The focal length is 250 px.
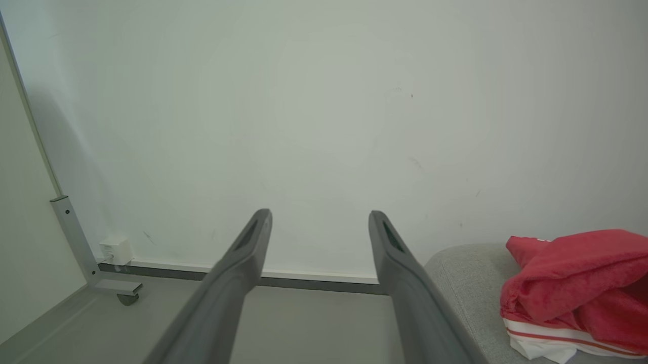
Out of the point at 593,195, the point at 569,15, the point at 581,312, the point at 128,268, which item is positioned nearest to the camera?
the point at 581,312

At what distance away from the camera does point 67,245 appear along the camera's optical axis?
733mm

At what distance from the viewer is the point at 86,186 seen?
849 mm

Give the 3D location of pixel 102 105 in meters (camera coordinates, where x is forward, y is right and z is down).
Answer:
(0.723, -0.663, -0.292)

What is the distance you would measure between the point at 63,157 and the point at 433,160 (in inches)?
46.96

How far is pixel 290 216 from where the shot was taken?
0.76 meters

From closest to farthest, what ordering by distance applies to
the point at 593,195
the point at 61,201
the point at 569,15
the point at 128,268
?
the point at 569,15 < the point at 593,195 < the point at 61,201 < the point at 128,268

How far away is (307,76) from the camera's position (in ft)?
1.97

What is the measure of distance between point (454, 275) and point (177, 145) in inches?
30.63

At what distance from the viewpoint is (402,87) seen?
22.60 inches

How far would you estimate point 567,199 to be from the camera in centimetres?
59.7

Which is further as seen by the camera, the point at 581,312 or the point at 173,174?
the point at 173,174

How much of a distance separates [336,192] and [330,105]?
0.759 ft

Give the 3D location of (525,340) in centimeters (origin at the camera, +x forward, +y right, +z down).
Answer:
(24.1, 20.8, 14.1)

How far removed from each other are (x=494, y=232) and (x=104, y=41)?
3.918 feet

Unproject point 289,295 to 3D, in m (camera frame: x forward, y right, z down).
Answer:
(0.830, -0.110, 0.314)

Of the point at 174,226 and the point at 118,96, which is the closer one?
the point at 118,96

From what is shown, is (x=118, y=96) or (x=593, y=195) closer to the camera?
(x=593, y=195)

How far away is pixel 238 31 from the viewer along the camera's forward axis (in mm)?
587

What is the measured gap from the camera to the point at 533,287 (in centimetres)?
23.2

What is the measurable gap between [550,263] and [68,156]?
1.25m

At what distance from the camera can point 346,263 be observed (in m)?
0.79

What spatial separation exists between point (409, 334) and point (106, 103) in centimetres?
98.8
